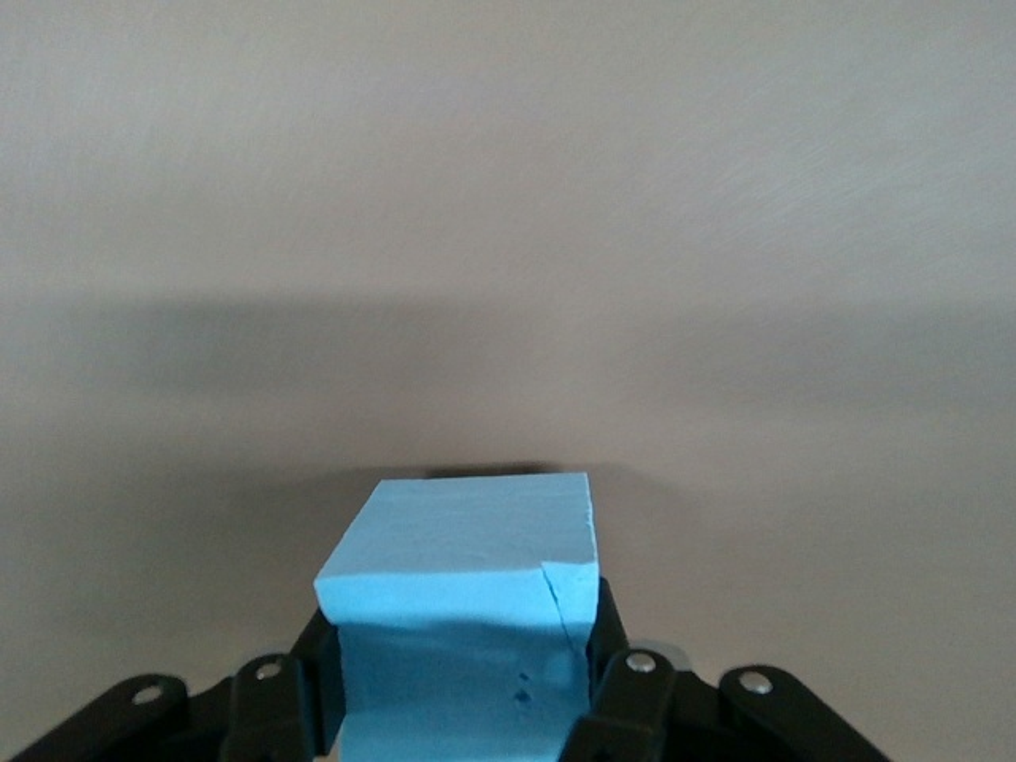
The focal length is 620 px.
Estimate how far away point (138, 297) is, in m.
0.195
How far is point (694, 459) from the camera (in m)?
0.197
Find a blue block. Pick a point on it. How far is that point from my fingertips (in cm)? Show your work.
Where the fingertips would meet: pixel (471, 607), depth: about 16.4 cm
Blue block: pixel (456, 588), depth: about 13.0 cm
Ahead = object depth - fingertip depth = 13.0 - 16.4 = -3.4 cm
Right of the fingertips: about -0.1 cm
Down from the fingertips: about -1.6 cm
Straight-line distance = sqrt(ahead^2 + right^2 + down^2) = sqrt((-3.4)^2 + (-0.1)^2 + (-1.6)^2) = 3.8 cm
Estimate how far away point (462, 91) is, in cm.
17.8
